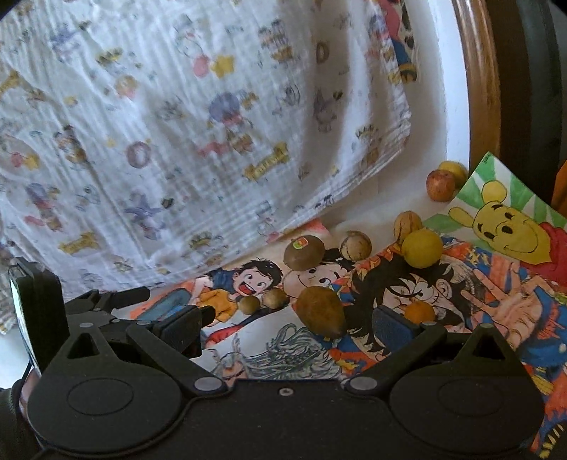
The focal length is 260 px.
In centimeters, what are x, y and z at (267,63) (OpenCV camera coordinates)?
(-2.4, -23.1, 28.1)

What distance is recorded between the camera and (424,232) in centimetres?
33.6

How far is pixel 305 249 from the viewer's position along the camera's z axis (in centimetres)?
38.4

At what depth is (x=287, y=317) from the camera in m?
0.333

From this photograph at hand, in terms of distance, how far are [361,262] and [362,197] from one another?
0.148 meters

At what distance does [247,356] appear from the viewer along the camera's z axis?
0.987ft

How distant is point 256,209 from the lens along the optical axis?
384 millimetres

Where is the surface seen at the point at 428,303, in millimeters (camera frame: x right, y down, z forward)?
(183, 76, 300)

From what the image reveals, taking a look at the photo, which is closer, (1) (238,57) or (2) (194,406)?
(2) (194,406)

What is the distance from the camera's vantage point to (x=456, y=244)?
345 millimetres

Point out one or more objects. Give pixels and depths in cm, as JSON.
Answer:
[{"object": "posters", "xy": [496, 283], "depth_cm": 26.7}, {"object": "small orange", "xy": [419, 312], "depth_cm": 26.7}, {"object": "cartoon-printed white cloth", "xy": [177, 124], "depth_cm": 28.6}, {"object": "brown oval fruit", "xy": [321, 311], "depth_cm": 28.7}, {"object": "white tabletop", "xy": [365, 209], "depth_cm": 49.4}]

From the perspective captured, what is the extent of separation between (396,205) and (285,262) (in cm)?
26.1

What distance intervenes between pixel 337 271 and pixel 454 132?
0.424m

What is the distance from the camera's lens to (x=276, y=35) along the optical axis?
0.264 metres

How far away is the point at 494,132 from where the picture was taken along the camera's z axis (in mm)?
366

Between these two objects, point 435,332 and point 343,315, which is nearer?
point 435,332

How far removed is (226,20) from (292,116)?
16.4cm

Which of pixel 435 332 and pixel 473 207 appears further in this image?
pixel 473 207
